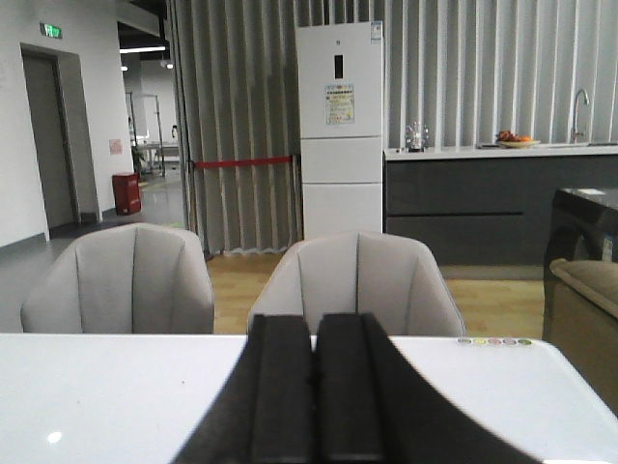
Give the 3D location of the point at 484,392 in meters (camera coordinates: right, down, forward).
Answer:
(0.285, 0.274, 0.765)

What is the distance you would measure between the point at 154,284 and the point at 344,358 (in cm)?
126.0

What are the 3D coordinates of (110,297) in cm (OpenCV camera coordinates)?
(-52.7, 20.6, 129.1)

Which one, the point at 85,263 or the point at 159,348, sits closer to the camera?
the point at 159,348

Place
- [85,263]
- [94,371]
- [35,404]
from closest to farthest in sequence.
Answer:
[35,404] < [94,371] < [85,263]

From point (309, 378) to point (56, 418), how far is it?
31.35 inches

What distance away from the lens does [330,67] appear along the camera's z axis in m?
3.123

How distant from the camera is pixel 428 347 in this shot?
91.4 centimetres

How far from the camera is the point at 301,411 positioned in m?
0.085

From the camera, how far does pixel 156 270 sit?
128.3 centimetres

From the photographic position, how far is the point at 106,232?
1322mm

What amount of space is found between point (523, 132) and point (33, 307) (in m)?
3.471

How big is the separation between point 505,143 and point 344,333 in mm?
3486

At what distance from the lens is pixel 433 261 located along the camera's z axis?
1106 millimetres

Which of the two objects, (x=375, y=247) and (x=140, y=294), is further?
(x=140, y=294)

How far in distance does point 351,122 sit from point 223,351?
2475 millimetres

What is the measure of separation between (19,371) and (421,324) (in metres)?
0.801

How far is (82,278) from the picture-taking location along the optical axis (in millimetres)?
1273

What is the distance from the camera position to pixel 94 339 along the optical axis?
100.2 centimetres

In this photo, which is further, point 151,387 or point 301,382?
point 151,387

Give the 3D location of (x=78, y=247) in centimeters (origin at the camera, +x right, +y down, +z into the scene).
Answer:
(-61.0, 7.3, 128.7)

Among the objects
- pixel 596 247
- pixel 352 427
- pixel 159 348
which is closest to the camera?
pixel 352 427

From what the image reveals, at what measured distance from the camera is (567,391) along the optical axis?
0.760 metres
